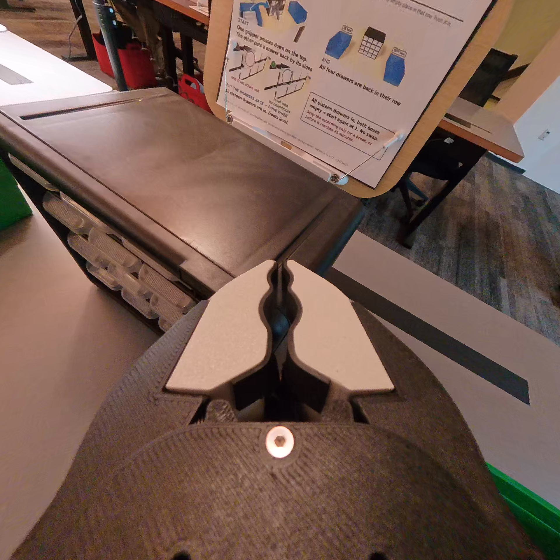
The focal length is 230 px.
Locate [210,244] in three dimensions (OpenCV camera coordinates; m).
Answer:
(-0.043, -0.022, 0.144)

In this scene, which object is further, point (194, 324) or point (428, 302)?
point (428, 302)

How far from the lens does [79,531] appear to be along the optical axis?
3.8 cm

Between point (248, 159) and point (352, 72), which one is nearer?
point (248, 159)

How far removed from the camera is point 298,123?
337 millimetres

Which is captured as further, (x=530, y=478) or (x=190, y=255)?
(x=530, y=478)

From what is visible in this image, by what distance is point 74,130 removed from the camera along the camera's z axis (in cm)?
17.2

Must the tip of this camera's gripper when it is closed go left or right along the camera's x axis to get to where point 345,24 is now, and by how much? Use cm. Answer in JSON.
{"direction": "right", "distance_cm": 7.5}

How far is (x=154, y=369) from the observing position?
0.226 feet

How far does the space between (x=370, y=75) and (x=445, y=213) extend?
2428 millimetres

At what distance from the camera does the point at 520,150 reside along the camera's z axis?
3.727 feet

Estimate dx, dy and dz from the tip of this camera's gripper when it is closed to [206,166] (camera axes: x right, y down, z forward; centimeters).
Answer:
(-5.8, -8.2, 4.2)

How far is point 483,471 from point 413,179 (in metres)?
2.905

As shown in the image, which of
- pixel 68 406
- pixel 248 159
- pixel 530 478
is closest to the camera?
pixel 248 159

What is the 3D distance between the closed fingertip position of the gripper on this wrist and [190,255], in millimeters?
52

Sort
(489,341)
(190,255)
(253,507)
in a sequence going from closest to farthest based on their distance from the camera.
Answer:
(253,507) → (190,255) → (489,341)

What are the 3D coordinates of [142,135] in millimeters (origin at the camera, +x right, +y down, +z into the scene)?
(-111, -116, 189)

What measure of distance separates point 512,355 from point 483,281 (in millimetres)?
1683

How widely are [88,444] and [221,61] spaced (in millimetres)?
465

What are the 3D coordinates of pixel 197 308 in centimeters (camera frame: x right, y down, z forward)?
(-3.2, 1.1, 9.2)

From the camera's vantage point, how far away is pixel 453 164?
1492 millimetres

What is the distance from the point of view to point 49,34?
2455 millimetres

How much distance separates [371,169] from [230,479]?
1.198 ft

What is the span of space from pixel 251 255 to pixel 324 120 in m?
0.279

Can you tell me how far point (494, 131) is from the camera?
124.1 cm

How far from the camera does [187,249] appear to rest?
0.138 metres

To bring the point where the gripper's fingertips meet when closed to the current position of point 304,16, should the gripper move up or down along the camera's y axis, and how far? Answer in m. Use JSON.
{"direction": "up", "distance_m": 0.307}
